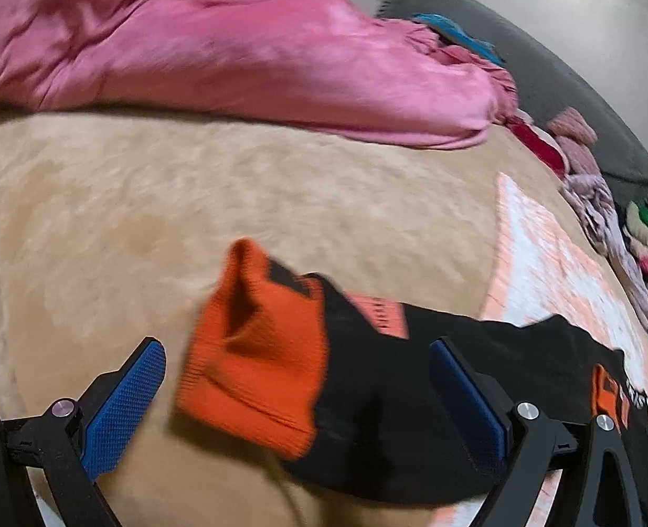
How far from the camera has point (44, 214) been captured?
0.442 ft

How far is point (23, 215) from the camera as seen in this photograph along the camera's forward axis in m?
0.13

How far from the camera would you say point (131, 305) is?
0.438 feet

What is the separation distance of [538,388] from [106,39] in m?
0.45

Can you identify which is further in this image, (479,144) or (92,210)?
(479,144)

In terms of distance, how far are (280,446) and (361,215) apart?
199 mm

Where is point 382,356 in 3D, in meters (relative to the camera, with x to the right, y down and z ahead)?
(0.028, 0.044, 0.149)

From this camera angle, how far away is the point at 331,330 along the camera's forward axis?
5.77 inches

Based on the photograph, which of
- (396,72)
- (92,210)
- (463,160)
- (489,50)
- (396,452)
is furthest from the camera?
(489,50)

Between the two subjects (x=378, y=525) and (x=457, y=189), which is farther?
(x=457, y=189)

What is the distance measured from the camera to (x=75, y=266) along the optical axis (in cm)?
12.9

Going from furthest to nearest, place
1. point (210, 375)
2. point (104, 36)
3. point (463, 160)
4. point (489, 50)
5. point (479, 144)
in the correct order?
1. point (489, 50)
2. point (479, 144)
3. point (463, 160)
4. point (104, 36)
5. point (210, 375)

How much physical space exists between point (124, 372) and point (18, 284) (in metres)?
0.10

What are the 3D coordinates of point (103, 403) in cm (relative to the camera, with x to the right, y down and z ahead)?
(-5.7, 3.8, 6.4)

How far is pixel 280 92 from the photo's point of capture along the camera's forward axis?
0.946 ft

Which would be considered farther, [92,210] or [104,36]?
[104,36]

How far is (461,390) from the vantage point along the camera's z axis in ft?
0.28

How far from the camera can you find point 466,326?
0.21 m

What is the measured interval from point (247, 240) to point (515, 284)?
287mm

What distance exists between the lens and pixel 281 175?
25.8 cm

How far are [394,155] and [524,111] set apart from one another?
1.73 meters

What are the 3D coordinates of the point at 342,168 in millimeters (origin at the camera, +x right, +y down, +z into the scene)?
(19, -92, 306)

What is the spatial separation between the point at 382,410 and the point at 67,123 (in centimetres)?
30.7
